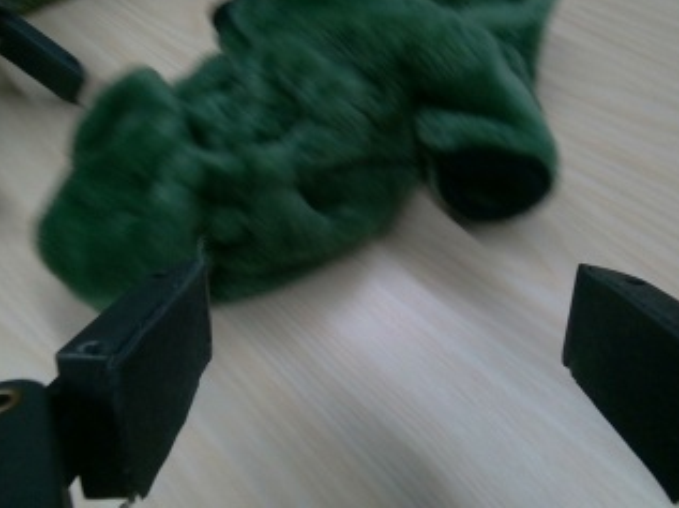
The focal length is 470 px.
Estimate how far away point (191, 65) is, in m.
0.26
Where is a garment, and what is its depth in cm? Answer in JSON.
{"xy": [315, 144], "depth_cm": 16.5}
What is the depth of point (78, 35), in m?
0.28
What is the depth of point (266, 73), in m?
0.18
